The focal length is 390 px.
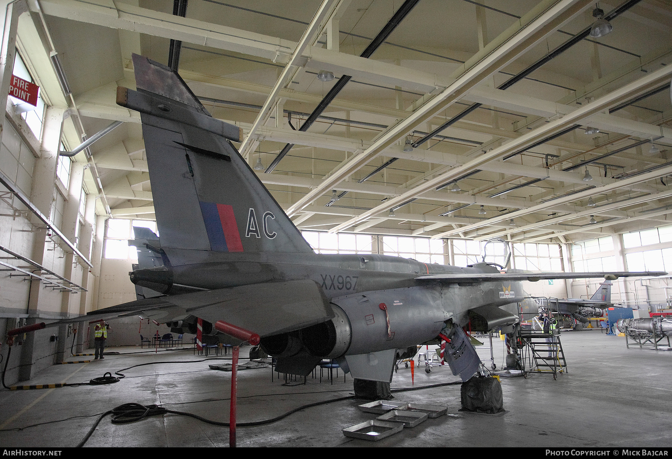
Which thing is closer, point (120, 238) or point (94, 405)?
point (94, 405)

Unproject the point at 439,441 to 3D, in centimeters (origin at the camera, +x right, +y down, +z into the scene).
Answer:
(124, 255, 469)

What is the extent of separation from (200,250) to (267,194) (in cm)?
142

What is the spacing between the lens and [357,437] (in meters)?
4.77

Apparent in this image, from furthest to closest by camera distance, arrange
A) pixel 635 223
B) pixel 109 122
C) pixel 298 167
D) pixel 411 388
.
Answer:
pixel 635 223 → pixel 298 167 → pixel 109 122 → pixel 411 388

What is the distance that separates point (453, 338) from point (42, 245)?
1029cm

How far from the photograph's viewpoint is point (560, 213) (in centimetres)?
2738

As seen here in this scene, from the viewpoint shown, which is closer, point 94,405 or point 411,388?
point 94,405

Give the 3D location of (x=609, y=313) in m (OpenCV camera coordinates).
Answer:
(20.72, 6.36, 29.56)

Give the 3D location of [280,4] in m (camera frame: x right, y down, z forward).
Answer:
(-1.38, -5.57, 9.62)

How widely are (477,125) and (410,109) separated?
4.16m

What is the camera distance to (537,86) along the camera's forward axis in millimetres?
13656

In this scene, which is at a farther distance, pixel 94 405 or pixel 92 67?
pixel 92 67

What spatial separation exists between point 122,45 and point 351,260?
28.9 ft

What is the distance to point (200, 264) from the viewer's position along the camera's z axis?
15.6 ft

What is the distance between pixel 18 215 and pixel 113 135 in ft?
26.4

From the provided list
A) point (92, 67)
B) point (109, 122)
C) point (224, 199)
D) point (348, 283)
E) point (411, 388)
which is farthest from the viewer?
point (109, 122)

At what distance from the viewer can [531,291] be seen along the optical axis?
36.4 meters

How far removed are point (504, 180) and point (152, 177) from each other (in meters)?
18.5

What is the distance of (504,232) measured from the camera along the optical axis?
3042 cm

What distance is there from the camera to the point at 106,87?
1140 cm

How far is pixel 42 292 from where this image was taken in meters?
11.0

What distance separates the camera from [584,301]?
24.3m
